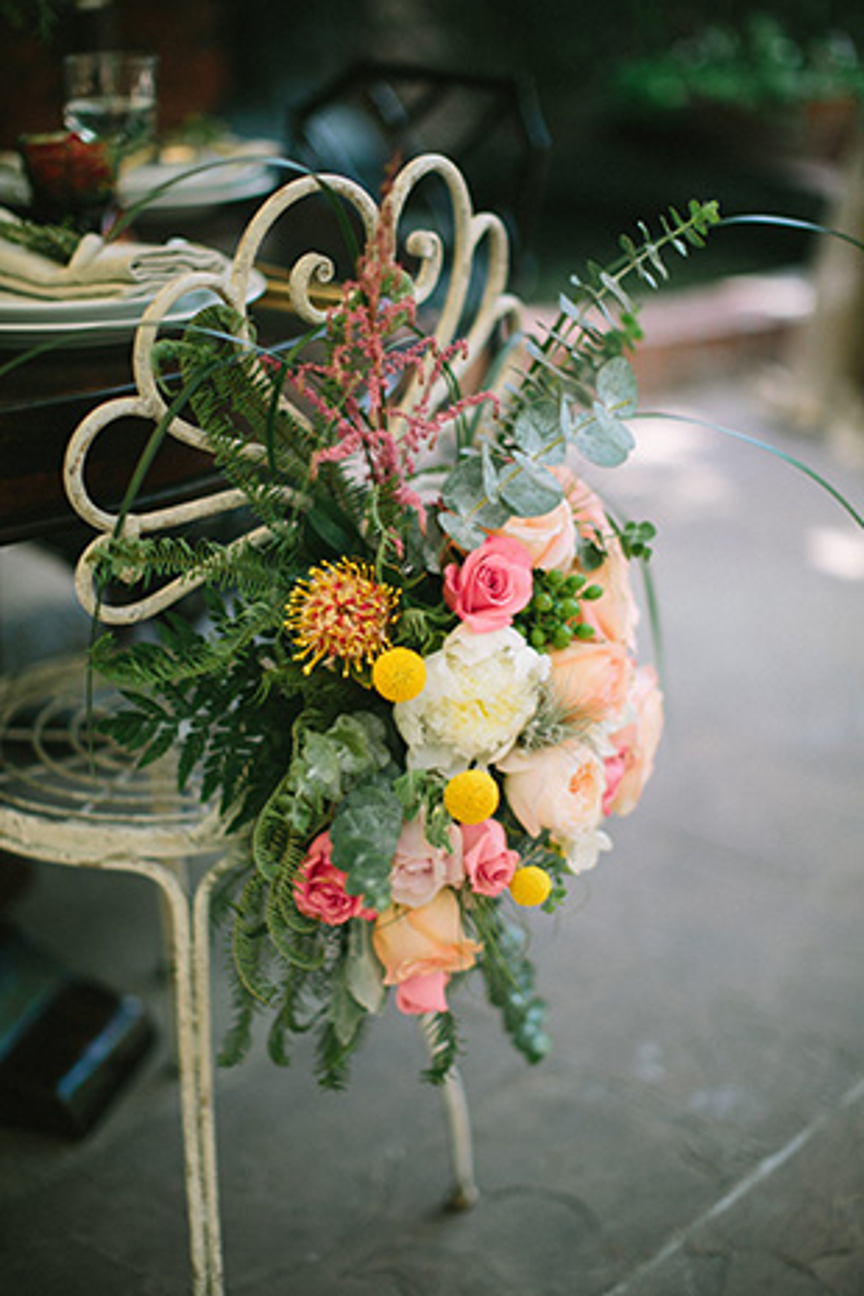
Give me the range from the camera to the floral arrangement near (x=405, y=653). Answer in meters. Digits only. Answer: 1.31
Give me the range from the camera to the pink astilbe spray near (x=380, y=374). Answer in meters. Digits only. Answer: 1.32
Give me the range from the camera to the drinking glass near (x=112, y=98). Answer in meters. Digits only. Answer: 1.92
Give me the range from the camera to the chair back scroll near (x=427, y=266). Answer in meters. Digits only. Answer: 1.42
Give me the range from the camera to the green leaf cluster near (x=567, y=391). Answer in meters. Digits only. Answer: 1.43
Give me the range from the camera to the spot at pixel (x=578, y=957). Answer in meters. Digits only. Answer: 2.10
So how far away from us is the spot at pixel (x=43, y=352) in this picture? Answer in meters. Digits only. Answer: 1.46
